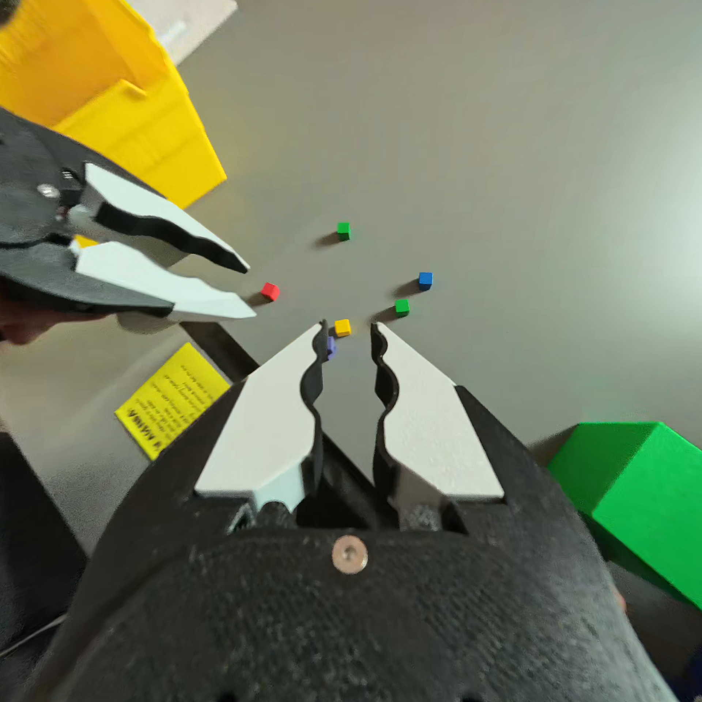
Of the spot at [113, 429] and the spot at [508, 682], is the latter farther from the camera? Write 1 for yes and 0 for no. 0
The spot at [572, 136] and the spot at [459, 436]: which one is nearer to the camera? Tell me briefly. the spot at [459, 436]
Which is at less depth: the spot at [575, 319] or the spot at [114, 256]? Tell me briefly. The spot at [114, 256] is nearer the lens.
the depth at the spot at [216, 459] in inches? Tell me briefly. The spot at [216, 459] sits about 2.7 inches away.
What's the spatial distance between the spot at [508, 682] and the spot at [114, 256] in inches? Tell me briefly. Estimated: 7.6 inches.
